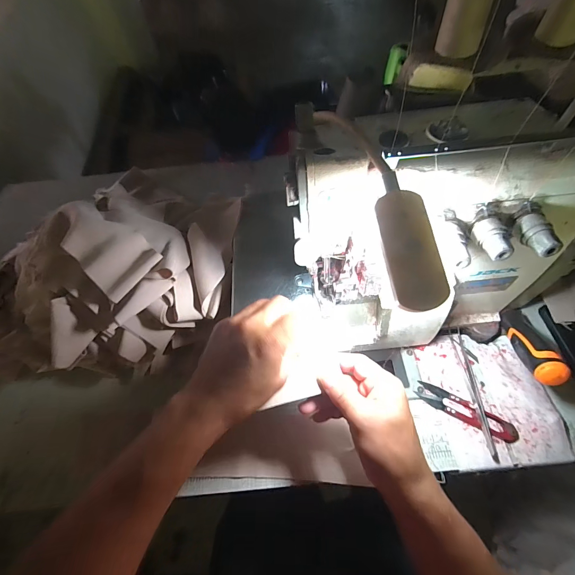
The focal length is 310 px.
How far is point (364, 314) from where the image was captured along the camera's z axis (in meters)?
0.338

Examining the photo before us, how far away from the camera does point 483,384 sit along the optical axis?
1.195 feet

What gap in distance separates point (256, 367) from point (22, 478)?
1.115 ft

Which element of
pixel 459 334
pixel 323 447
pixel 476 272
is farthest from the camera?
pixel 459 334

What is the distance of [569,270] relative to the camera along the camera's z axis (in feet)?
1.114

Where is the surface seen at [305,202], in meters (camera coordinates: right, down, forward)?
(0.013, -0.064, 0.233)

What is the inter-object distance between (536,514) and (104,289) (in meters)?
0.603

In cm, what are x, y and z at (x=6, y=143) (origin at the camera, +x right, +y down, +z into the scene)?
(-87.1, -44.6, 96.7)

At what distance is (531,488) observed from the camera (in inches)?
17.39

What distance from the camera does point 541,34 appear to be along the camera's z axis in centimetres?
41.3

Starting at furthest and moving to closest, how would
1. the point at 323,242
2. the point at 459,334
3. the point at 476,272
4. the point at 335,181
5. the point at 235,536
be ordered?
1. the point at 235,536
2. the point at 459,334
3. the point at 476,272
4. the point at 323,242
5. the point at 335,181

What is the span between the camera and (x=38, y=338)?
35.7 centimetres

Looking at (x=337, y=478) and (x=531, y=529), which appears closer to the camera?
(x=337, y=478)

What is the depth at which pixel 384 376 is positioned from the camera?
26.4cm

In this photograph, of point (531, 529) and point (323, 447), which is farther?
point (531, 529)

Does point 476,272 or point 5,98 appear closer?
point 476,272

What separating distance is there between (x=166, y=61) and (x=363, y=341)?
2.555m

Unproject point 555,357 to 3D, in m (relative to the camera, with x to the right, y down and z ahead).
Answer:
(0.264, 0.069, 0.308)

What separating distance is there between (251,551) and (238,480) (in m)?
0.184

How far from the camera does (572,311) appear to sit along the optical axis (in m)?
0.377

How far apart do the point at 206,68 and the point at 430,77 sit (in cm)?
191.5

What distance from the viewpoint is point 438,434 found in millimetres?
345

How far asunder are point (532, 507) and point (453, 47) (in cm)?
62.1
